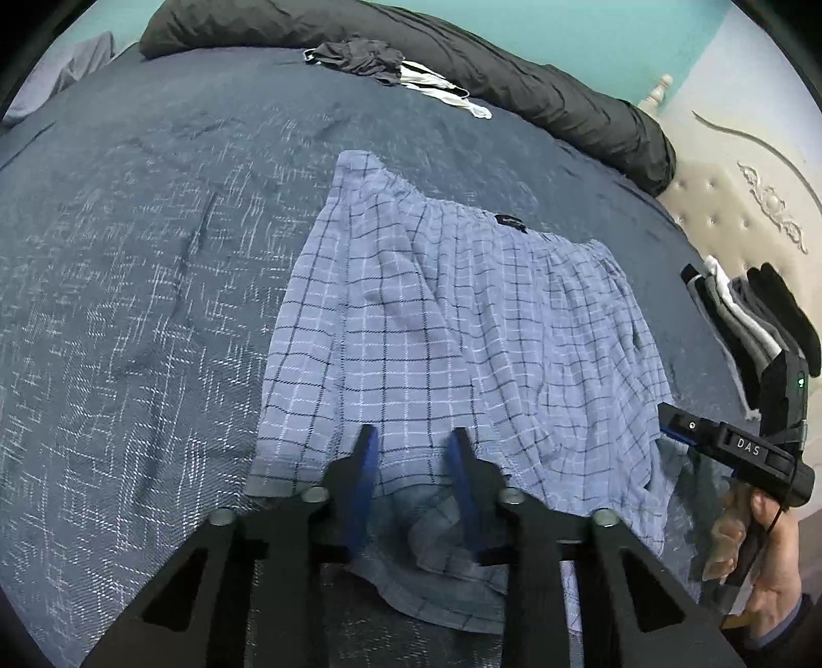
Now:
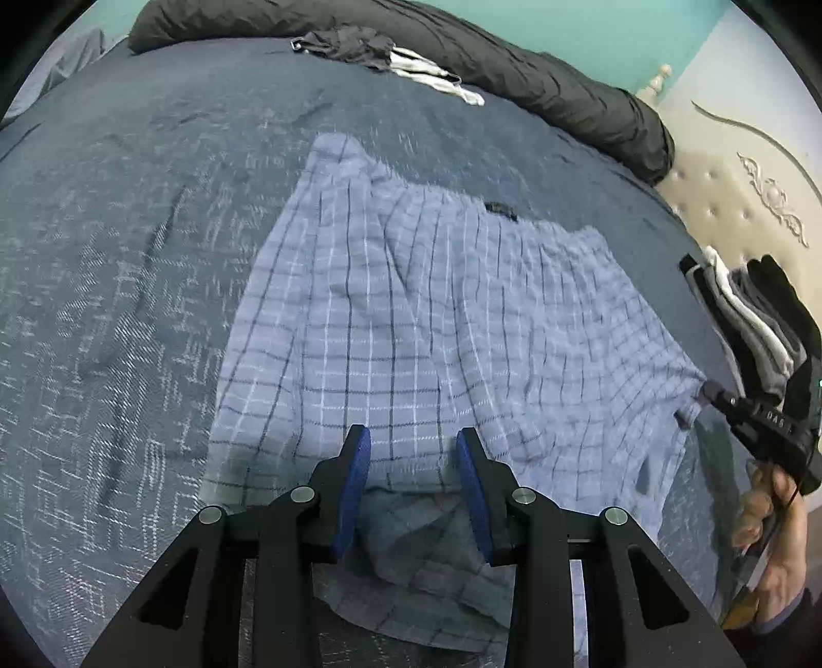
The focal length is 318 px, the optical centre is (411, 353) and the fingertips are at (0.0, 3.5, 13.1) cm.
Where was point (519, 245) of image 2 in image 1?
[530, 256]
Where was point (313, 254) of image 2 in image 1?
[347, 264]
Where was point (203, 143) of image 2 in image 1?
[229, 152]
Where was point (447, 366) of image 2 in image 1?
[477, 364]
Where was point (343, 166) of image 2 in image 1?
[369, 181]
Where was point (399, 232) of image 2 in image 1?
[426, 245]
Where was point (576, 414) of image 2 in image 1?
[578, 417]
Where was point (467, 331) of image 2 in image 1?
[495, 334]
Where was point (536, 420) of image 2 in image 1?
[545, 421]
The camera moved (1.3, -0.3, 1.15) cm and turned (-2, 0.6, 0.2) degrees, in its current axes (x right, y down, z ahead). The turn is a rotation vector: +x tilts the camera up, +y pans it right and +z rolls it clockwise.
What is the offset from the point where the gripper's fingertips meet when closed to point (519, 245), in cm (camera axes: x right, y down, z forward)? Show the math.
In image 1: (530, 256)
Lens distortion: too large to triangulate
Estimated depth ≈ 20.4 cm
Right of the camera ≈ 7.6 cm
Down from the camera ≈ -7.5 cm
Offset = (right, down, depth) − fingertips = (7.6, -7.5, 20.4) − (0.0, 3.5, 13.1) = (7.6, -11.0, 7.3) cm
Between the fingers? no
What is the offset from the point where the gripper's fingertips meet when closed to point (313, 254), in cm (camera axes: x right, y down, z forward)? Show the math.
In image 1: (347, 264)
Lens distortion: too large to triangulate
Estimated depth ≈ 14.8 cm
Right of the camera ≈ -4.9 cm
Down from the camera ≈ -4.9 cm
Offset = (right, down, depth) − fingertips = (-4.9, -4.9, 14.8) − (0.0, 3.5, 13.1) = (-4.9, -8.4, 1.7) cm
Between the fingers? no
